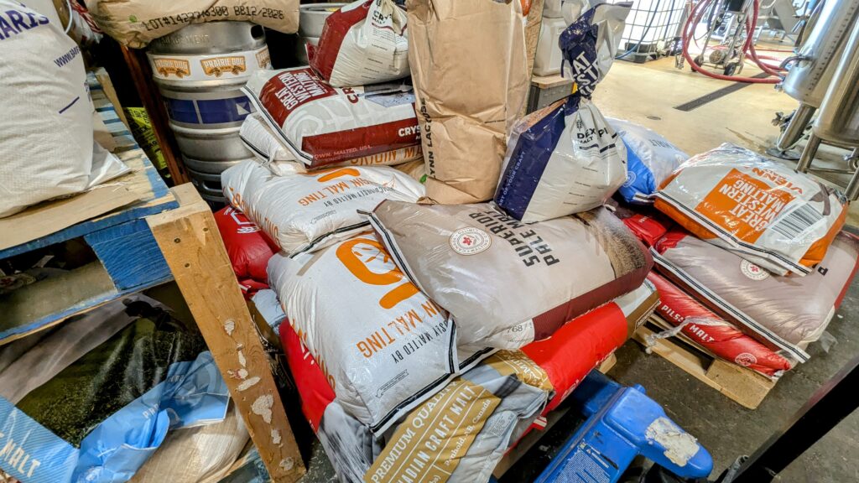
### Which is at a greater distance from the camera, the orange and white bag @ (314, 201) or the blue pallet jack?
orange and white bag

### Which is at a greater distance from the camera, the wooden plank @ (226, 325) or the blue malt bag @ (645, 161)?
blue malt bag

### How wide is the wooden plank @ (226, 325), for grasping purposes? (in feet)
0.3

